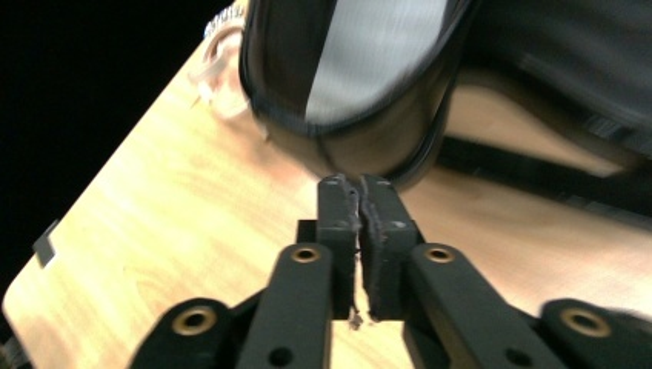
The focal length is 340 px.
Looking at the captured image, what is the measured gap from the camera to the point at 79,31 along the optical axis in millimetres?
542

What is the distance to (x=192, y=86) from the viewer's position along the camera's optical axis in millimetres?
442

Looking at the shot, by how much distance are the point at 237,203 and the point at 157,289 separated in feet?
0.373

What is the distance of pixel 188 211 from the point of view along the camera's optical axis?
1.159 feet

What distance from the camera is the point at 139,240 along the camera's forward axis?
1.181 feet

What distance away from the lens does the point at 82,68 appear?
55.7 centimetres

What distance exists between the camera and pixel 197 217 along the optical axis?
346 millimetres

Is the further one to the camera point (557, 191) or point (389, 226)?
point (557, 191)

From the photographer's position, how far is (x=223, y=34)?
347mm

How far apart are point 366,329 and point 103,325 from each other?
267 mm

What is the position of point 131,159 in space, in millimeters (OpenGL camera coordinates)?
(-246, 32, -422)

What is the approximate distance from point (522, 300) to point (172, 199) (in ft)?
1.112

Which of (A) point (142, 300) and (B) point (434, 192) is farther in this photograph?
(A) point (142, 300)

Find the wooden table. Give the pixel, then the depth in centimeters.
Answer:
[154,231], 35.8 centimeters

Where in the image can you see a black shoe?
(354, 69)

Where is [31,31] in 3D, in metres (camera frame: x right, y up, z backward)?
(-0.447, 0.233, -0.507)

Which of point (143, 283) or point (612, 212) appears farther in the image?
point (143, 283)

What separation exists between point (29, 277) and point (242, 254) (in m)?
0.293

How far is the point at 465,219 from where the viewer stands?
0.835ft
